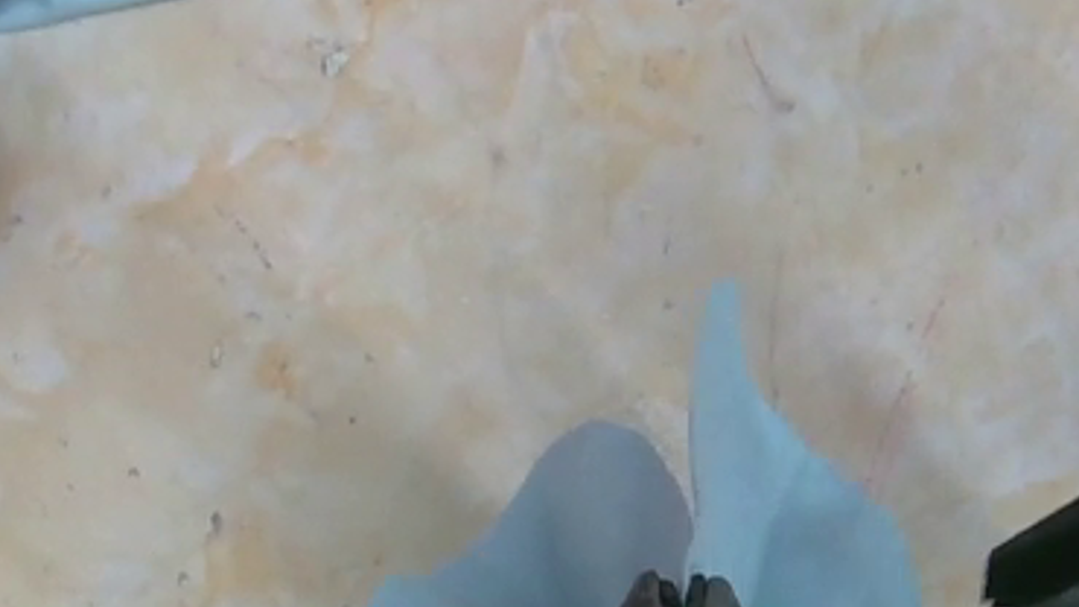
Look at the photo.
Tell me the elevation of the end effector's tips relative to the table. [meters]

0.148

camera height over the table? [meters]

0.294

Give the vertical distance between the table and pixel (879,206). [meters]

0.000

